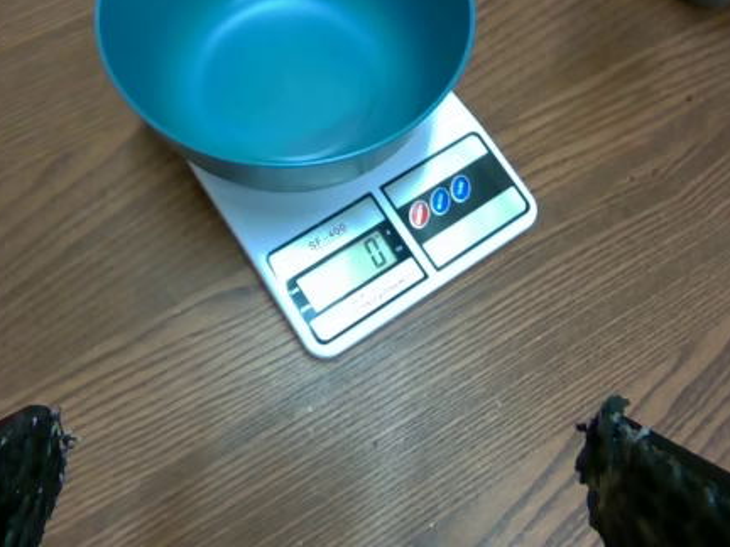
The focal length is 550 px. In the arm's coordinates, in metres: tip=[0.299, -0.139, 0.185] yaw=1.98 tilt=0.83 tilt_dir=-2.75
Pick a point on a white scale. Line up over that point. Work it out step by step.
White scale: pixel (360, 243)
Spot straight below the gripper: (318, 452)
Offset right in the image ~ 0.020 m
Offset up in the image ~ 0.105 m
Image right, in the arm's axes = (cos(yaw), sin(yaw)) = (cos(1.98), sin(1.98)) = (-0.398, 0.917)
Image up, in the arm's axes = (-sin(yaw), cos(yaw)) = (-0.917, -0.398)
Move = offset right * image right + offset up * image up = 0.020 * (-0.398, 0.917) + 0.105 * (-0.917, -0.398) = (-0.104, -0.023) m
New position = tip + move = (0.299, -0.139) + (-0.104, -0.023) = (0.195, -0.162) m
Length of the move = sqrt((-0.104)**2 + (-0.023)**2) = 0.107 m
Lined up already (within 0.02 m)? 0.107 >= 0.02, so no
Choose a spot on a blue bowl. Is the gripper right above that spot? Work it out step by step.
Blue bowl: pixel (286, 43)
Spot straight below the gripper: (318, 452)
Offset right in the image ~ -0.023 m
Offset up in the image ~ 0.215 m
Image right, in the arm's axes = (cos(yaw), sin(yaw)) = (cos(1.98), sin(1.98)) = (-0.398, 0.917)
Image up, in the arm's axes = (-sin(yaw), cos(yaw)) = (-0.917, -0.398)
Move = offset right * image right + offset up * image up = -0.023 * (-0.398, 0.917) + 0.215 * (-0.917, -0.398) = (-0.188, -0.107) m
New position = tip + move = (0.299, -0.139) + (-0.188, -0.107) = (0.111, -0.246) m
Length of the move = sqrt((-0.188)**2 + (-0.107)**2) = 0.216 m
Lined up (within 0.02 m)? 0.216 >= 0.02, so no
